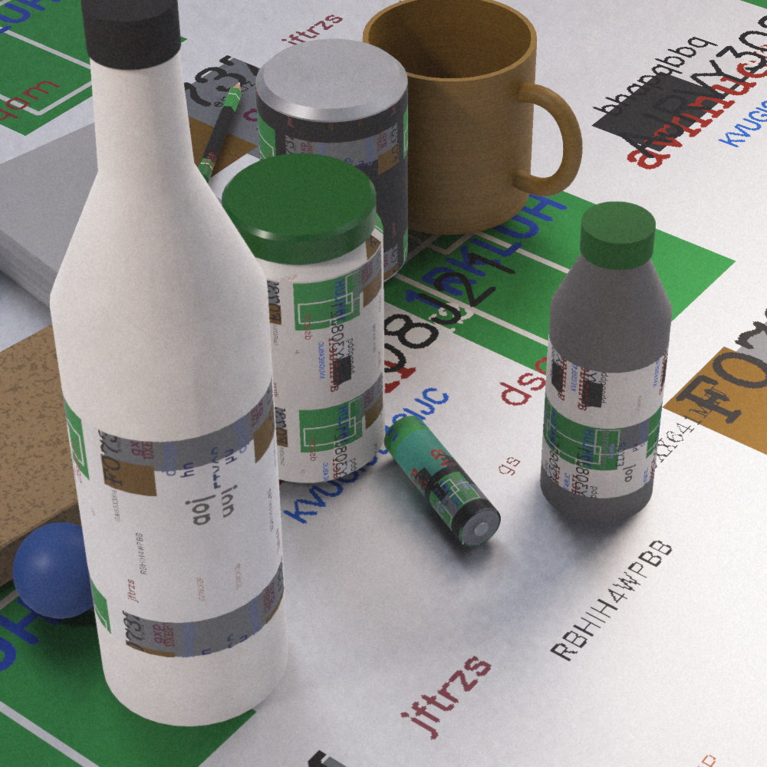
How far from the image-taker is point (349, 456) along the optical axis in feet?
2.846

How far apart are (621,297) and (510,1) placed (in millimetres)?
480

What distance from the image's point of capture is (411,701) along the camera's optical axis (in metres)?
0.778

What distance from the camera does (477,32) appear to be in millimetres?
1044

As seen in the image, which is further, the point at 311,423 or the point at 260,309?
the point at 311,423

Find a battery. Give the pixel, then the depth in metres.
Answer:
[442,481], 0.849 metres

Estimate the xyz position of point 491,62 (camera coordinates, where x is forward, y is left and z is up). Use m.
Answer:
(1.051, -0.058, 0.174)

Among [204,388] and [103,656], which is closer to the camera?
[204,388]

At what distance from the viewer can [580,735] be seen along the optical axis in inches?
30.09

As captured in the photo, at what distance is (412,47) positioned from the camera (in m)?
1.049

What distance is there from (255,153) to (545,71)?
0.189m

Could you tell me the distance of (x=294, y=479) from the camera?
0.869 m

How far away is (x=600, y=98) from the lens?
1.131m

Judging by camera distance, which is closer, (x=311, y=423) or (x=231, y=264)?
(x=231, y=264)

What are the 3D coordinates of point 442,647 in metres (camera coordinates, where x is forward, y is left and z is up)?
(0.800, -0.024, -0.109)

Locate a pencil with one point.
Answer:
[219, 132]

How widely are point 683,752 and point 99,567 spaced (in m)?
0.237

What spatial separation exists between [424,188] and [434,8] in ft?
0.337

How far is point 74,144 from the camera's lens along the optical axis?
1044mm
